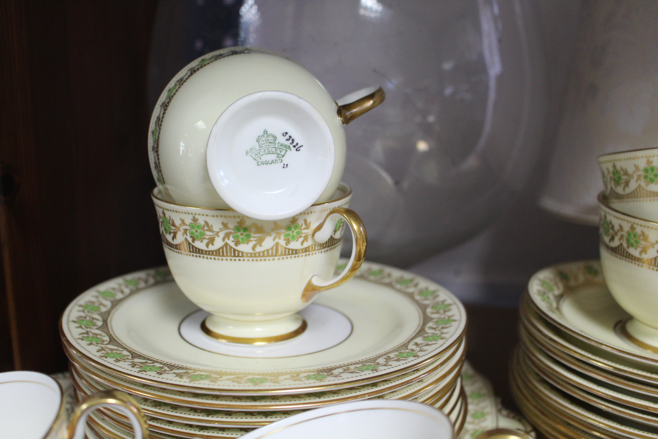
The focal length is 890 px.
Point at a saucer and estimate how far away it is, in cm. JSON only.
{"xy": [171, 361], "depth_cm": 36.6}
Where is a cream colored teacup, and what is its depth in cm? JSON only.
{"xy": [257, 263], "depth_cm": 37.4}
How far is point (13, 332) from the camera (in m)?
0.42
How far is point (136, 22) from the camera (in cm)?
50.0
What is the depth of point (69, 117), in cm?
45.0
